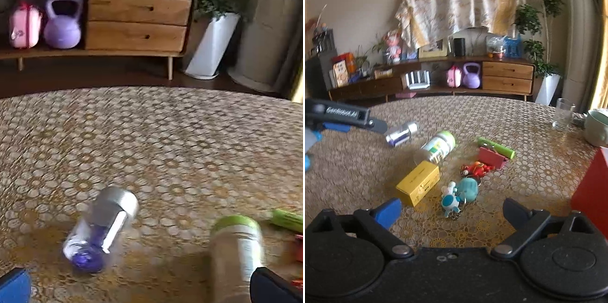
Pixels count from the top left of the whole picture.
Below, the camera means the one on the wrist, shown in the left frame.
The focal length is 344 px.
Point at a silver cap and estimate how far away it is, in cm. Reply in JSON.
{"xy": [122, 197], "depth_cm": 28.4}
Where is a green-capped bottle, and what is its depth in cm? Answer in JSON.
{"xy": [236, 259], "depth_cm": 24.2}
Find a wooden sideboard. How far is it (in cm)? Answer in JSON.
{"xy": [137, 9], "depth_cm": 144.0}
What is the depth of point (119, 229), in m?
0.273
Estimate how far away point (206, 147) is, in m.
0.429
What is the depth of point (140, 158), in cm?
39.1
